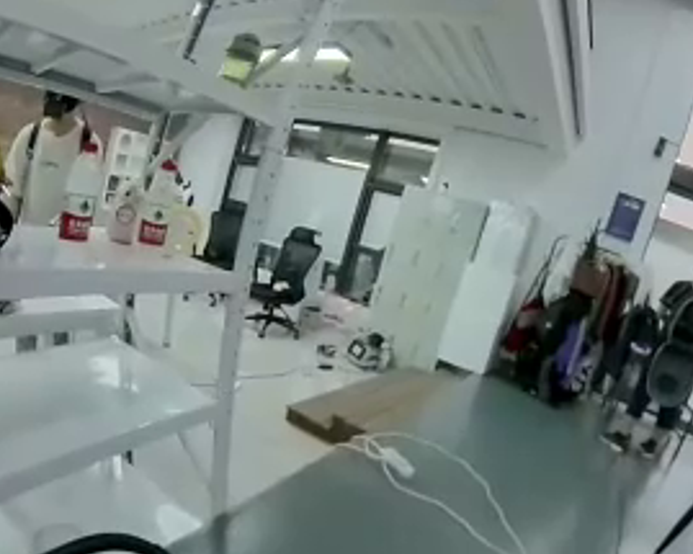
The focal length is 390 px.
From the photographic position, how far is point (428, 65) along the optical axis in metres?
3.805

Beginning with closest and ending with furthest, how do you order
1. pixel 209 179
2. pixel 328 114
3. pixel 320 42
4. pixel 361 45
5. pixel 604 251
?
pixel 320 42 → pixel 604 251 → pixel 361 45 → pixel 328 114 → pixel 209 179

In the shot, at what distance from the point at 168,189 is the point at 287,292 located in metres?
3.627

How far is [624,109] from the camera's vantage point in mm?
3523

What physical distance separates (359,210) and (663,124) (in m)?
3.932

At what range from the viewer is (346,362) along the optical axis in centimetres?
405.7

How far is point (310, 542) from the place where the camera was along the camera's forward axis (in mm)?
1065

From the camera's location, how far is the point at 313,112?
240.67 inches

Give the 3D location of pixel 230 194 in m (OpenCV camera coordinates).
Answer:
(-1.962, -1.399, 7.050)

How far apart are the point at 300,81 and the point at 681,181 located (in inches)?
171.43

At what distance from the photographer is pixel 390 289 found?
432.9cm

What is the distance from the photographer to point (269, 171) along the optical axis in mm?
1089

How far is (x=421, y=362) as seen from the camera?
13.176ft

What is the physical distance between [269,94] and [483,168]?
350.2cm

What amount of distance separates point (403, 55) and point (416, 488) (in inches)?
151.02

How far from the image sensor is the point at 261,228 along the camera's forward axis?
1120 mm

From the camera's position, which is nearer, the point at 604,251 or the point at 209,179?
the point at 604,251

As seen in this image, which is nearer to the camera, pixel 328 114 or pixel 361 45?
pixel 361 45

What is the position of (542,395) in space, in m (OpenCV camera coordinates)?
(1.760, 1.057, 3.126)

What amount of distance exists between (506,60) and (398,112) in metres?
2.062

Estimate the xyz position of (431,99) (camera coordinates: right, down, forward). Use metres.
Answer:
(0.904, -2.190, 4.700)

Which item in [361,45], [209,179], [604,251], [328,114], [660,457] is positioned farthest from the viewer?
[209,179]

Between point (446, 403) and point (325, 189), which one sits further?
point (325, 189)
